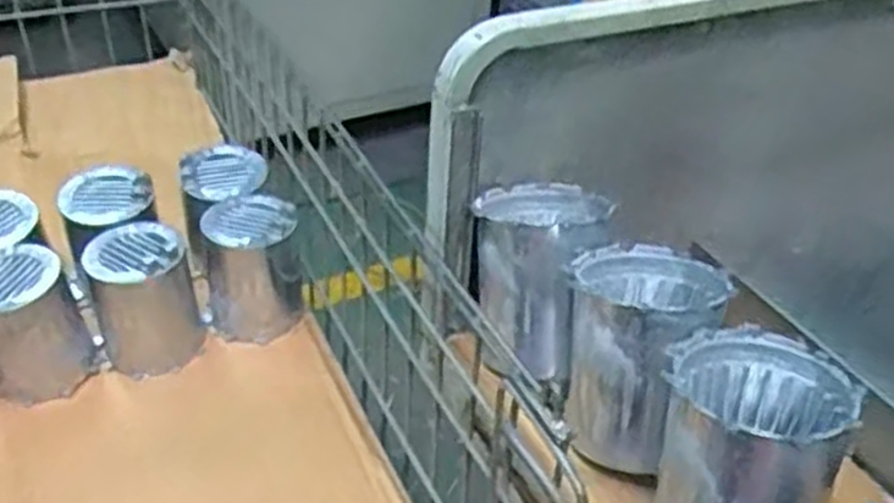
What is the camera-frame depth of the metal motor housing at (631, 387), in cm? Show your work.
Opposite edges: (648, 243), (648, 475)
Actual size across the view ≈ 14.7 cm
Size in the image = 475 - 243 = 232 px
Focal length ≈ 920 px
Depth = focal length · actual size / size in the image = 920 · 14.7 / 232 = 58.3 cm
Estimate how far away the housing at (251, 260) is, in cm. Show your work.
Opposite edges: (246, 195), (264, 342)
Actual size across the view ≈ 14.5 cm
Size in the image = √((264 - 246)² + (342 - 195)²) = 148 px
Depth = focal length · actual size / size in the image = 920 · 14.5 / 148 = 90.1 cm
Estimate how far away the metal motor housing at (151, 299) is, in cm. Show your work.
Opposite edges: (125, 223), (168, 372)
Actual size across the view ≈ 14.4 cm
Size in the image = √((168 - 125)² + (372 - 223)²) = 155 px
Depth = focal length · actual size / size in the image = 920 · 14.4 / 155 = 85.5 cm
